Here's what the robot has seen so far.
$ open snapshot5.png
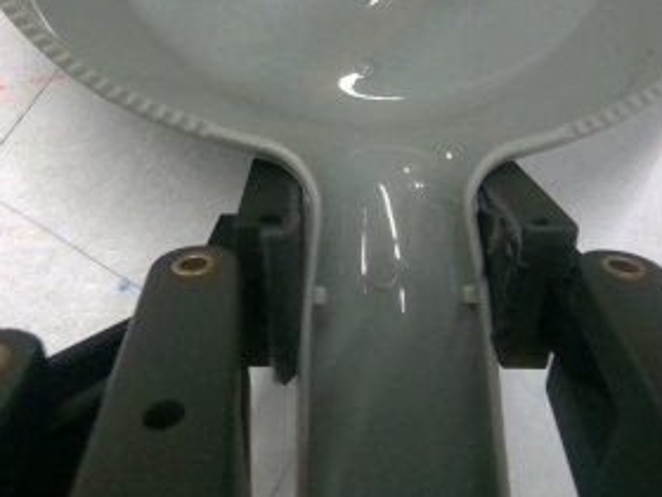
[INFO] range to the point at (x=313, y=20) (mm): 116
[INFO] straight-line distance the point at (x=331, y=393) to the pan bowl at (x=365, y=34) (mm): 79
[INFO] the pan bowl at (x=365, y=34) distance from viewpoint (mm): 115
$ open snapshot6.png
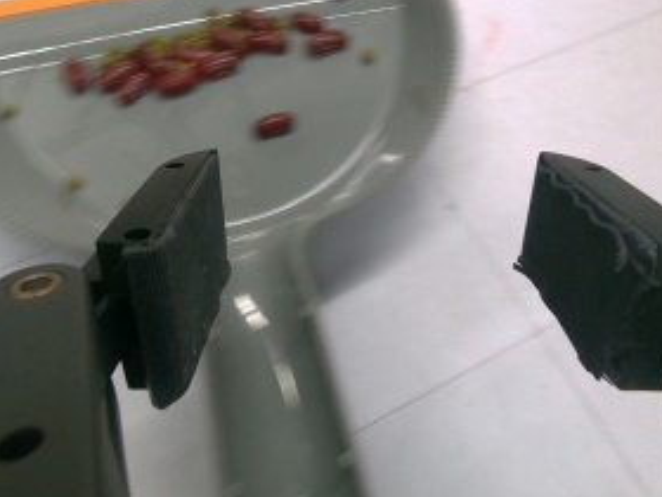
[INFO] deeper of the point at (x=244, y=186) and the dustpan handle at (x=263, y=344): point at (x=244, y=186)
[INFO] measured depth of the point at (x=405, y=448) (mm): 139
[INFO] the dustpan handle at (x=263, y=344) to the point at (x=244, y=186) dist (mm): 56
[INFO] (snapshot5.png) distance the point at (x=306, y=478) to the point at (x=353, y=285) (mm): 31
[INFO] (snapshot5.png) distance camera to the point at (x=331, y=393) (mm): 82
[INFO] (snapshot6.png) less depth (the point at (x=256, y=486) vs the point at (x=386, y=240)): point at (x=256, y=486)
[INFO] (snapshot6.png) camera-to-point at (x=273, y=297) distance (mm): 157
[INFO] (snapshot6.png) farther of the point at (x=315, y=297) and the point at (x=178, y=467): point at (x=315, y=297)
